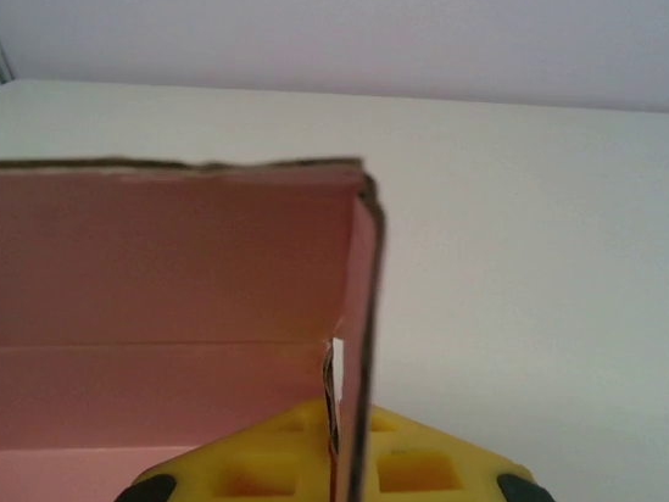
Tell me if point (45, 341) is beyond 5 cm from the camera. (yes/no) yes
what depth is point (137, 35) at 59.2 cm or so.
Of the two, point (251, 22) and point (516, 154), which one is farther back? It's point (251, 22).
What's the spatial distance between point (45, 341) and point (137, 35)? ~59.1 cm
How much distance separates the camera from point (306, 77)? Approximately 56.7 cm.
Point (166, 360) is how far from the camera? 11.8 cm from the camera.
